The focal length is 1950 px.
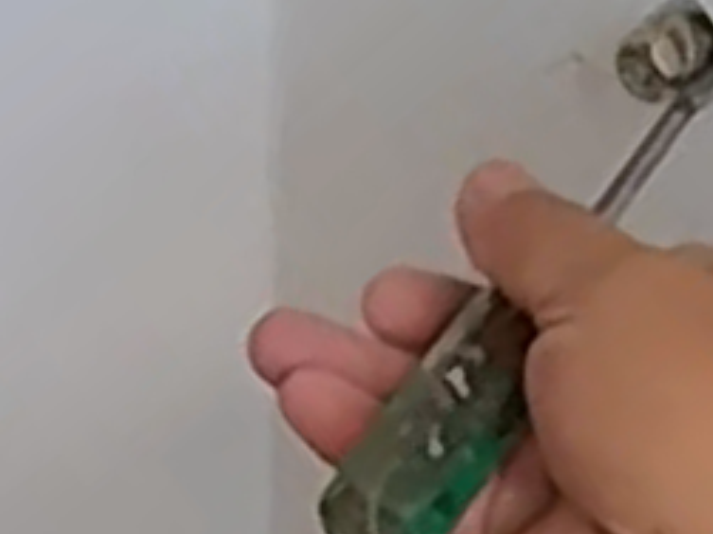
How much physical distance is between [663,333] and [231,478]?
43.0 centimetres

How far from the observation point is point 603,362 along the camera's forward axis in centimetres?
34.0

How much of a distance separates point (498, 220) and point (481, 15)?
0.262 metres

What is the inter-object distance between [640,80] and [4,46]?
192mm

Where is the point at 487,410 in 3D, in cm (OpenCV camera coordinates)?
(2.4, 2.7, 36.8)

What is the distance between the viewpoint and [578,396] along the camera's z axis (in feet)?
1.117

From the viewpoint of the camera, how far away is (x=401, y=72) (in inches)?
25.56

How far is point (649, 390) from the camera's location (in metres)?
0.333

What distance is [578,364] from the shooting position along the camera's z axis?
344 mm

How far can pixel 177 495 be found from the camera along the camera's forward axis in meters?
0.736

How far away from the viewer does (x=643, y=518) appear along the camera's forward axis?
331 mm

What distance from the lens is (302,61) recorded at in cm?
64.9

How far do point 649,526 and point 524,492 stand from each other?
0.165 feet

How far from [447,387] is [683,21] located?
0.140 meters

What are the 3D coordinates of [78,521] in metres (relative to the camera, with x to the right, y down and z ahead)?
(-0.101, 0.093, 0.707)

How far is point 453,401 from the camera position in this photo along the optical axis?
14.40 inches

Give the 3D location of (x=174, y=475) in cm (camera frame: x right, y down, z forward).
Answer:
(-6.8, 7.8, 72.5)

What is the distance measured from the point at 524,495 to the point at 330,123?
297mm
